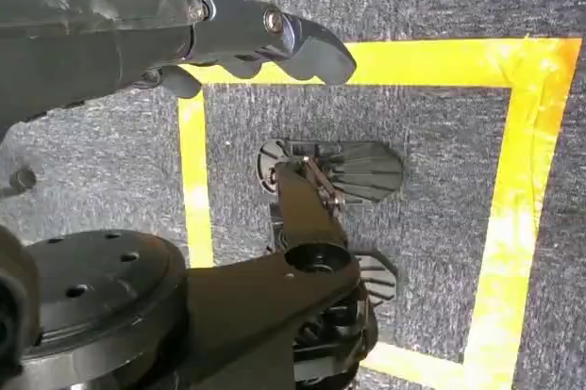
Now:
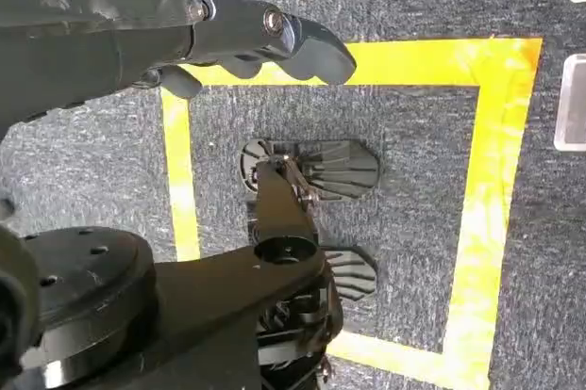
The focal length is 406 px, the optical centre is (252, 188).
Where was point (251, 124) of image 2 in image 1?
[269, 124]
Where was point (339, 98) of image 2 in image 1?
[362, 98]
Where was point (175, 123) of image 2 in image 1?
[190, 122]
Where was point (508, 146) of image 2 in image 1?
[540, 151]
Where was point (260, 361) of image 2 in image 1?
[296, 377]
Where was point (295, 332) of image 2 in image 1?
[331, 346]
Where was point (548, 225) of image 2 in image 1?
[581, 234]
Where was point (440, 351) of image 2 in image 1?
[460, 361]
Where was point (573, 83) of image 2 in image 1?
out of view
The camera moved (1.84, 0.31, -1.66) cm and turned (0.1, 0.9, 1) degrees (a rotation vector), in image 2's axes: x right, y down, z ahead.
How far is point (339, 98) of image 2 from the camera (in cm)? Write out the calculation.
Match in image 1: (362, 98)
Lens distortion: small
Corrected for the turn = (362, 98) rotated by (-0.1, -0.9, -1) degrees = (354, 97)
Shift in x = 354 - 339 = 15 px
Pixels from centre = 354 - 252 = 102 px
Depth = (focal length * move right - pixels from centre * move ahead) / shift = (406 * 1.84 - 102 * (-1.66)) / 15 = (747.04 - (-169.32)) / 15 = 916.36 / 15 = 61.1 cm
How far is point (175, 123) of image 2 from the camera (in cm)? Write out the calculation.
Match in image 1: (190, 122)
Lens distortion: small
Corrected for the turn = (190, 122) rotated by (-0.1, -0.9, -1) degrees = (182, 124)
Shift in x = 182 - 175 = 7 px, too small to triangulate
Depth ≈ 76.0 cm
